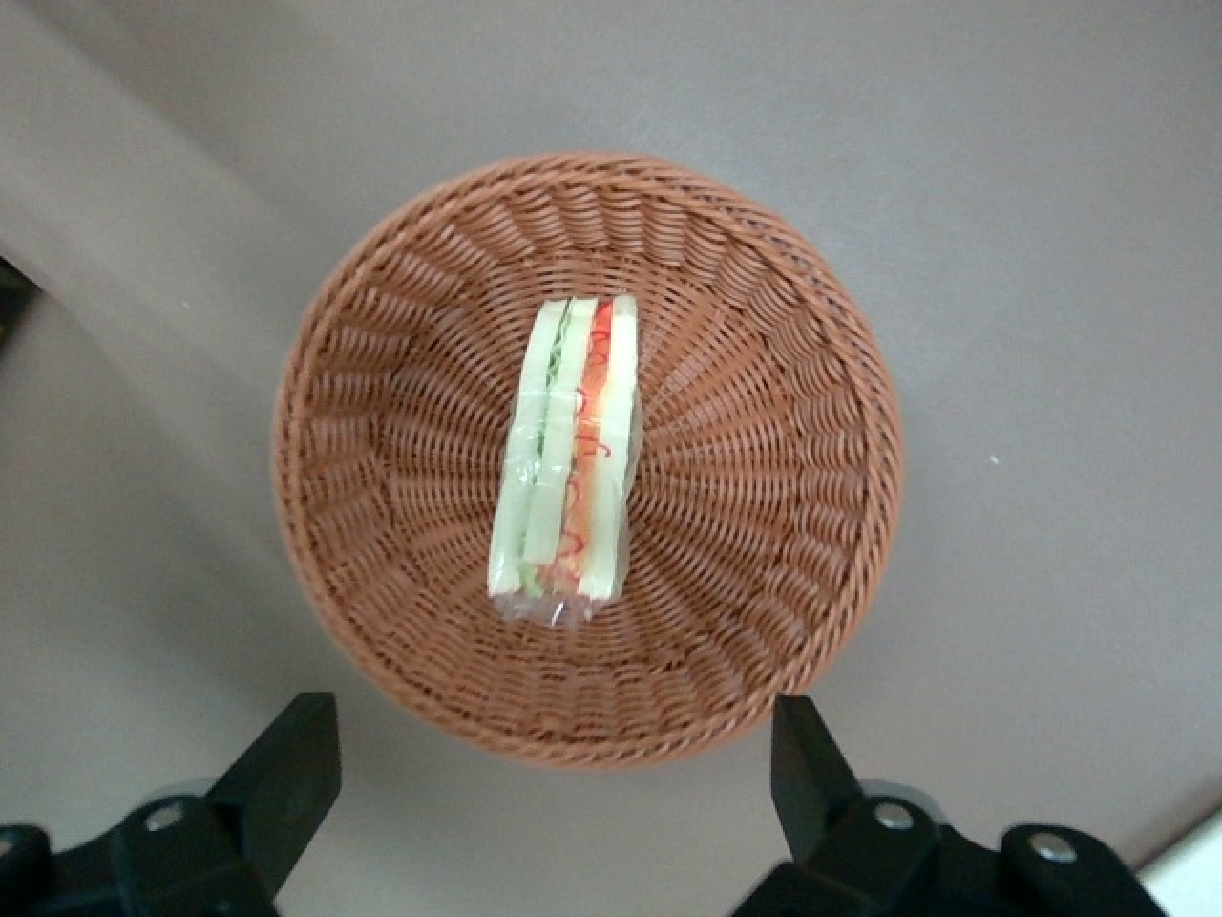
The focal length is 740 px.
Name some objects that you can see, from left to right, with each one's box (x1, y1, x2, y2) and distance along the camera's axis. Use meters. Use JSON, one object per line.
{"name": "brown wicker basket", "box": [275, 155, 901, 768], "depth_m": 0.380}
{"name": "wrapped sandwich", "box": [489, 294, 640, 625], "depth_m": 0.278}

